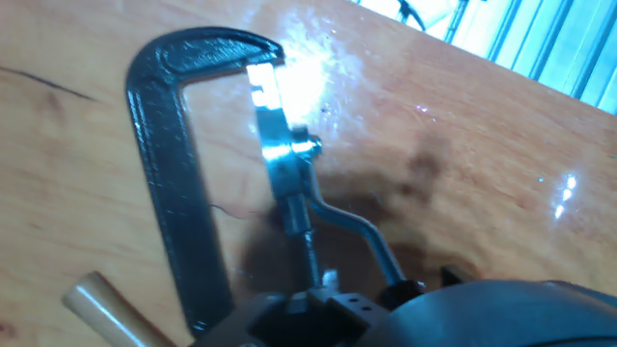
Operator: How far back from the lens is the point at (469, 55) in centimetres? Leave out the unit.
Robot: 40
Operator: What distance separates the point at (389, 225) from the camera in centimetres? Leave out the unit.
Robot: 41
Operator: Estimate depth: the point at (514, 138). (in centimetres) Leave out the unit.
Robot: 41
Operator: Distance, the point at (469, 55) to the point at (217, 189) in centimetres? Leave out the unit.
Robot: 26
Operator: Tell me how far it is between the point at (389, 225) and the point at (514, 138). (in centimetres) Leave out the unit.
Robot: 14
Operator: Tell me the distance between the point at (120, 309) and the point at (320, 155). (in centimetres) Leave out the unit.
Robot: 23
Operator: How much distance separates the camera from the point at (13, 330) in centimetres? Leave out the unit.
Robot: 40
